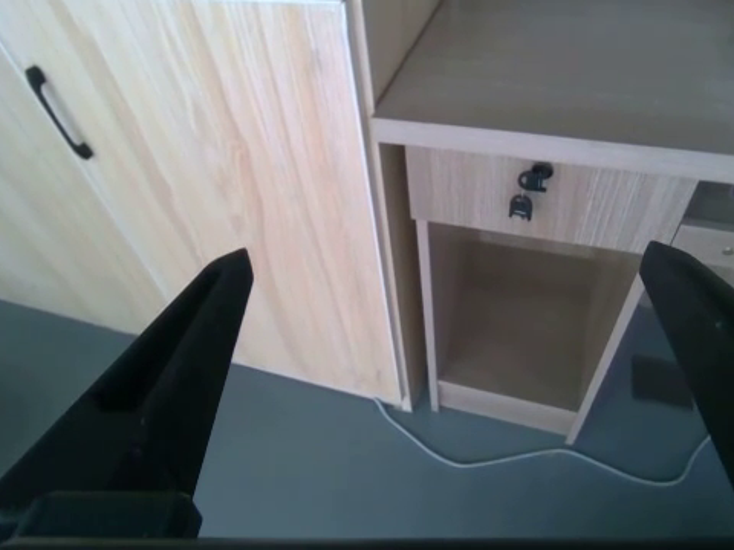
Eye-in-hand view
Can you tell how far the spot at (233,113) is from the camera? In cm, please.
56.0
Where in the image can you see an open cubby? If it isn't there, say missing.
(520,329)
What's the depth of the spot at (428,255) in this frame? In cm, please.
67.5
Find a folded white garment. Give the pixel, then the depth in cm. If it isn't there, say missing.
missing
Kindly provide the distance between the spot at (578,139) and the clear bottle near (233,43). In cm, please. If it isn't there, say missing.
missing
